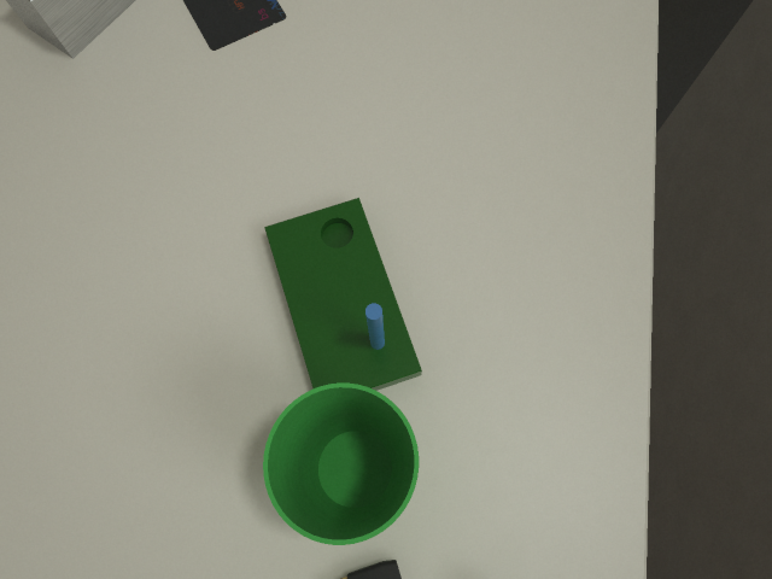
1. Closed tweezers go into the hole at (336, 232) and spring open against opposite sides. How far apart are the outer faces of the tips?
Roughly 2 centimetres.
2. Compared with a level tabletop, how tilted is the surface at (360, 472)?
Roughly 0 deg.
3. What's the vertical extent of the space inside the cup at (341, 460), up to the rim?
Roughly 8 centimetres.
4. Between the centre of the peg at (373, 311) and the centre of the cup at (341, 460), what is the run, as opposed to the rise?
Roughly 6 centimetres.
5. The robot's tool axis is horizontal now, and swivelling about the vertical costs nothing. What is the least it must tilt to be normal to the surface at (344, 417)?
Roughly 10 deg.
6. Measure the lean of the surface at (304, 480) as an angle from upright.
Roughly 10 deg.
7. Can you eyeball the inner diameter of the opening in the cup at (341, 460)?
Roughly 5 centimetres.
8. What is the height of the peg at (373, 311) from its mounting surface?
Roughly 6 centimetres.
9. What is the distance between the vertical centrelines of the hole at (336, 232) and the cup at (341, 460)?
Roughly 12 centimetres.
